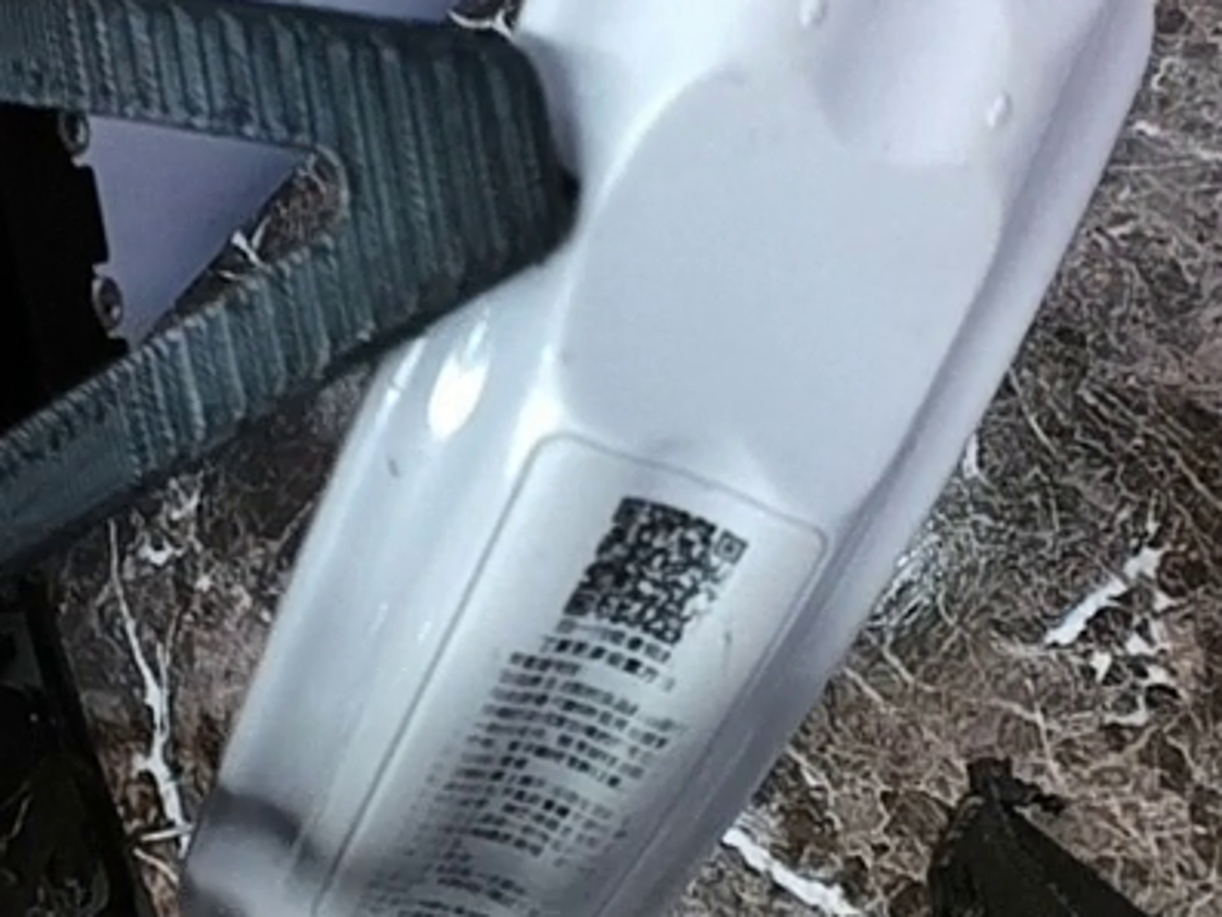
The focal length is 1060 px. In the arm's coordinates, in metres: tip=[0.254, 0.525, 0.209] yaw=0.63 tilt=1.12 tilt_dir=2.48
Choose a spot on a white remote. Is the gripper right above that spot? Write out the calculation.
White remote: pixel (838, 47)
Going straight down, the gripper lands at: (510, 863)
Gap right in the image ~ 0.050 m
Gap up in the image ~ 0.045 m
Image right, in the arm's axes = (cos(yaw), sin(yaw)) = (cos(0.63), sin(0.63)) = (0.808, 0.589)
Image up, in the arm's axes = (-sin(yaw), cos(yaw)) = (-0.589, 0.808)
Move = gap right * image right + gap up * image up = 0.050 * (0.808, 0.589) + 0.045 * (-0.589, 0.808) = (0.014, 0.066) m
New position = tip + move = (0.254, 0.525) + (0.014, 0.066) = (0.268, 0.591) m
Distance to move = sqrt(0.014**2 + 0.066**2) = 0.067 m
Lined up (within 0.02 m)? 0.067 >= 0.02, so no
